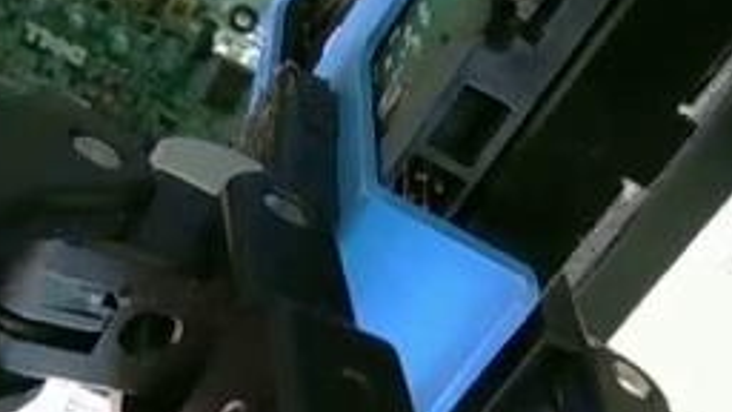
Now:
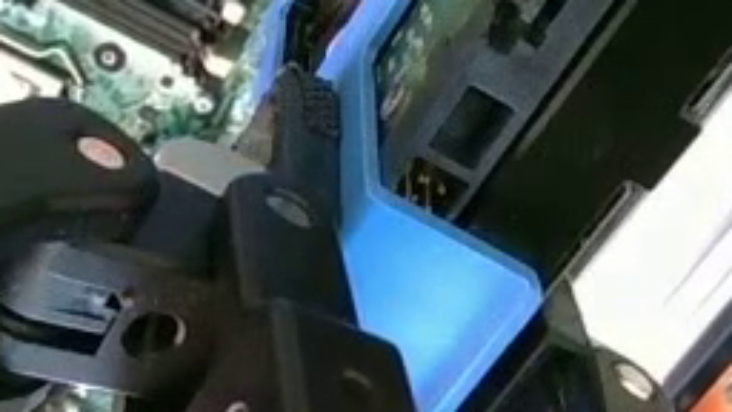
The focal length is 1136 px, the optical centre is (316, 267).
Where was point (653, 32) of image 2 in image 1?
moved
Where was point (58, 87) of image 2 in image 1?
out of view
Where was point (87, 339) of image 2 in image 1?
on the gripper
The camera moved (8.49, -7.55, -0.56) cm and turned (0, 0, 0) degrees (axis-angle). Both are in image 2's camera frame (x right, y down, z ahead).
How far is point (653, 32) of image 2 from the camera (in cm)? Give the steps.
Match in image 1: it moved, so can't triangulate
Estimated depth ≈ 12.2 cm
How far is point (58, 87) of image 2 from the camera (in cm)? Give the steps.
Match in image 1: out of view, so can't triangulate
Estimated depth ≈ 42.2 cm
